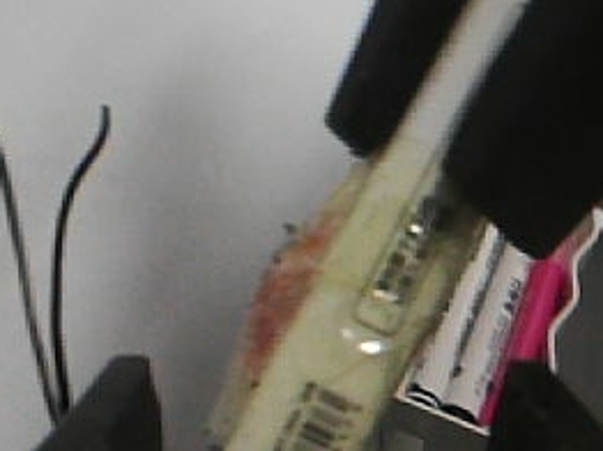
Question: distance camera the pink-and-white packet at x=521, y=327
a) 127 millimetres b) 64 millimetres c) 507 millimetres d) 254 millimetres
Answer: c

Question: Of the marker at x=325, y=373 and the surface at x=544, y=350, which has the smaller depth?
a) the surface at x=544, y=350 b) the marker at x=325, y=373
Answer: b

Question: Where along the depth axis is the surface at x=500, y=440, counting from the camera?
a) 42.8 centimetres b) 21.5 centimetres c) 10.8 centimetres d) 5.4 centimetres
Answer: c

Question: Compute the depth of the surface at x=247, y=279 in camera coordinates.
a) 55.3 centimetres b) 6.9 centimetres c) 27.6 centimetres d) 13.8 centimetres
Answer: c

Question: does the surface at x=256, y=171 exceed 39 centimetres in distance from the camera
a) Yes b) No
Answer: b

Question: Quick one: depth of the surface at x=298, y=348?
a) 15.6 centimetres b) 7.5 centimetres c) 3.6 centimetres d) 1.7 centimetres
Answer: a

